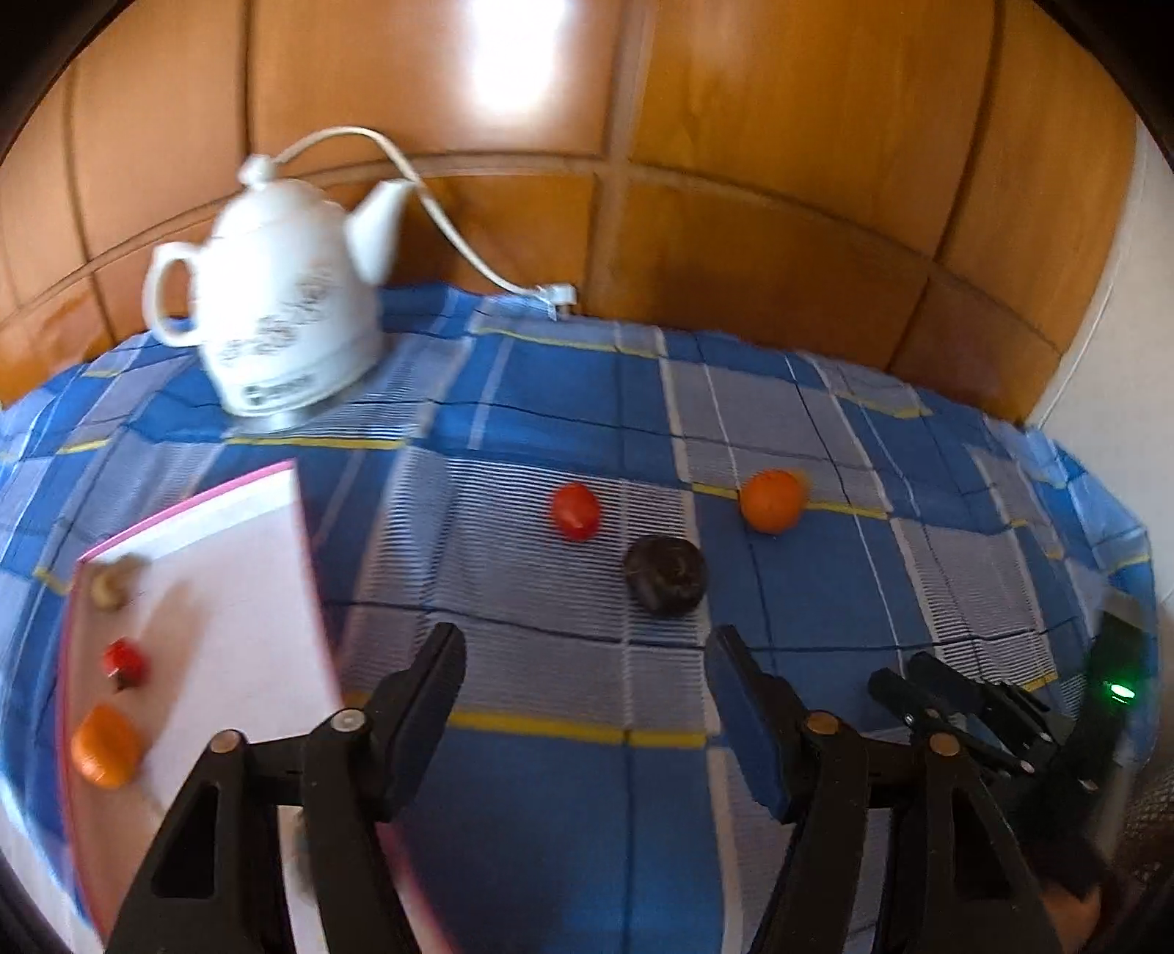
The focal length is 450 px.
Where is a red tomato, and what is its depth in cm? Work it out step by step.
Pixel: (575, 512)
Opposite edges: (574, 482), (574, 541)
Apparent span = 541 − 482 = 59 px
True span ≈ 3.1 cm
Distance = focal length × true span ÷ apparent span = 450 × 3.1 ÷ 59 = 23.6 cm
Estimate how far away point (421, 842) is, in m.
0.131
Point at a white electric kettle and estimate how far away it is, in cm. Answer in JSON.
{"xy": [279, 309], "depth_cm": 21.8}
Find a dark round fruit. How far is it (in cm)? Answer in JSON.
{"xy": [665, 573], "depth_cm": 20.6}
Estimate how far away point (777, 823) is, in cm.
14.8
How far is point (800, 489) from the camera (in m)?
0.249
